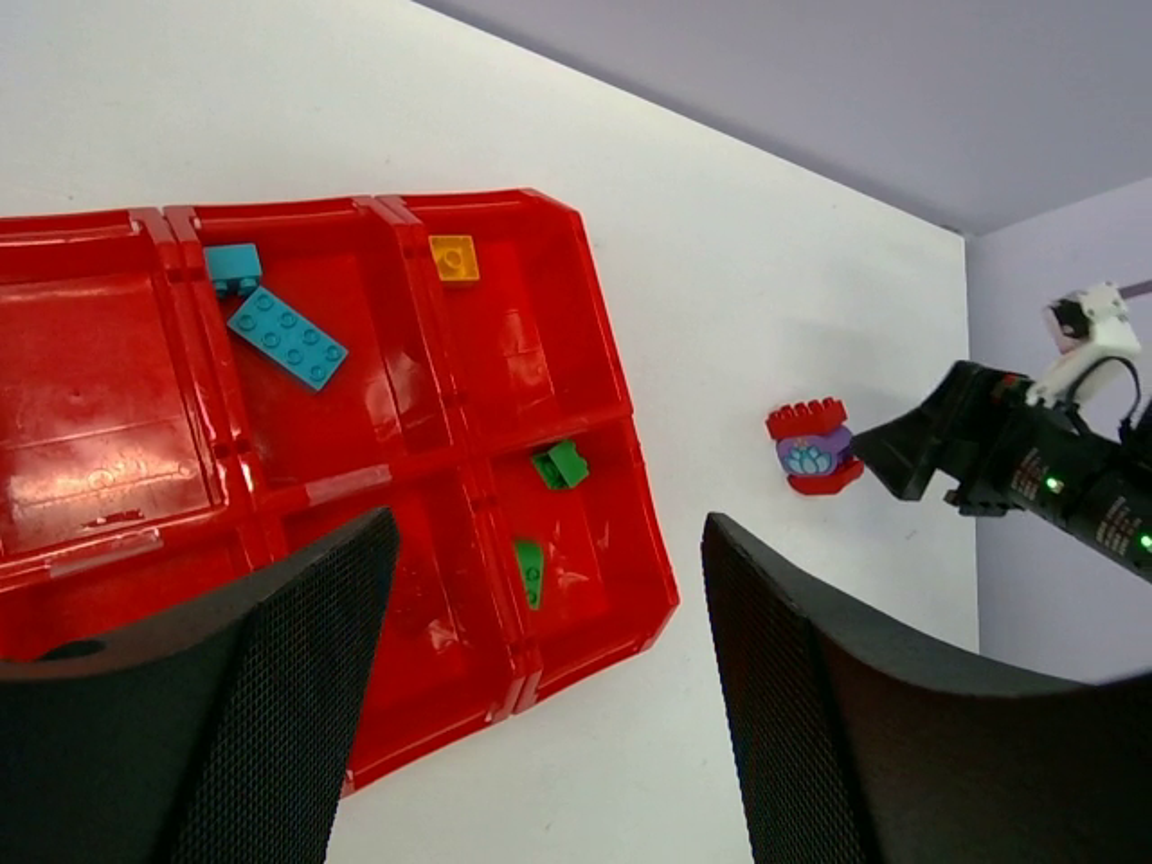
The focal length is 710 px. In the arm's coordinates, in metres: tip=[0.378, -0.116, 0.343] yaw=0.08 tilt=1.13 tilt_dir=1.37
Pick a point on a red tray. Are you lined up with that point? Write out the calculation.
Red tray: at (173, 463)
Spot straight below the gripper: (291, 540)
Gap right in the image ≈ -0.068 m
Gap up in the image ≈ 0.042 m
Image right, in the arm's axes = (cos(yaw), sin(yaw)) = (cos(0.08), sin(0.08)) = (0.997, 0.080)
Image up, in the arm's axes = (-sin(yaw), cos(yaw)) = (-0.080, 0.997)
Move = gap right · image right + gap up · image up = -0.068 · (0.997, 0.080) + 0.042 · (-0.080, 0.997) = (-0.071, 0.036) m
New position = tip + move = (0.378, -0.116) + (-0.071, 0.036) = (0.307, -0.080) m
Distance to move = √((-0.071)² + 0.036²) = 0.080 m
Lined up (within 0.02 m)? 0.080 ≥ 0.02, so no
